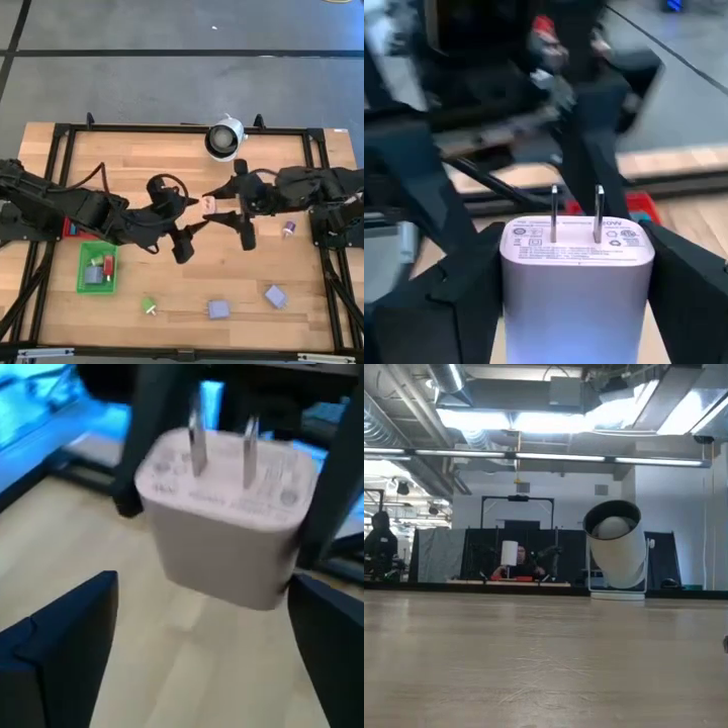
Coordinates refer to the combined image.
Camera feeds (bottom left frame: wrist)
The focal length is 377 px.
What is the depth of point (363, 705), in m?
0.071
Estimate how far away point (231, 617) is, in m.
0.523
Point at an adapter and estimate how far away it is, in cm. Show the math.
Position in the image: (228, 520)
Edge pixels: (137, 491), (294, 533)
Size in the image = √((294 − 137)² + (533 − 491)²) = 163 px
Real size ≈ 3.9 cm
Depth = focal length × real size ÷ size in the image = 377 × 3.9 ÷ 163 = 9.0 cm
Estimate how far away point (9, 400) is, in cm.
296.6
